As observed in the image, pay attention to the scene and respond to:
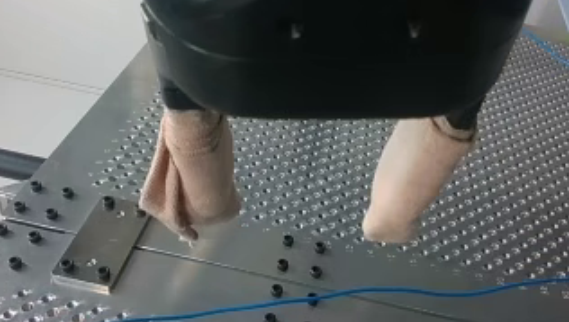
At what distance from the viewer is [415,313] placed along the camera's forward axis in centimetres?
46.3

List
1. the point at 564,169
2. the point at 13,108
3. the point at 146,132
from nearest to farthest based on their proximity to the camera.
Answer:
the point at 146,132 < the point at 564,169 < the point at 13,108

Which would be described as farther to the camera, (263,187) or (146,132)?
(146,132)

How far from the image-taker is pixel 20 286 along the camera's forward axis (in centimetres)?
42.9

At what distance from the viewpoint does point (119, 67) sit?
1783 mm

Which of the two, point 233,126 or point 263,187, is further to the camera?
point 233,126

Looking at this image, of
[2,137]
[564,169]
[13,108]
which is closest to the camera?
[564,169]

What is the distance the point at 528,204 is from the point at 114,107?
0.482m

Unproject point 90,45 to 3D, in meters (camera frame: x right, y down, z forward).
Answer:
(-0.619, -0.368, 1.751)

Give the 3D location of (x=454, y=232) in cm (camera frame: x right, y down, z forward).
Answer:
(17.1, 7.2, 55.1)

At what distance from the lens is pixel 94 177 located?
0.541 m

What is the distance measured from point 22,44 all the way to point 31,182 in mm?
1474

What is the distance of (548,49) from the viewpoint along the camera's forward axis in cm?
91.0

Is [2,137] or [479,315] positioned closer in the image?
[479,315]

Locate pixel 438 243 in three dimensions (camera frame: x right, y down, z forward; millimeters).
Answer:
(150, 81, 536)

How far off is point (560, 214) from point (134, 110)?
1.614ft

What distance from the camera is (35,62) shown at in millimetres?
1831

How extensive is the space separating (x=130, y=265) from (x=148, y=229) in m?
0.044

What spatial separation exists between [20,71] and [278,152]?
1559 millimetres

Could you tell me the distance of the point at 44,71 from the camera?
1.845 metres

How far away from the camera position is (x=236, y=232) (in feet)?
1.668

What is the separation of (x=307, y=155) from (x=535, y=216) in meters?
0.254

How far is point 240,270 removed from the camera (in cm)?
47.3
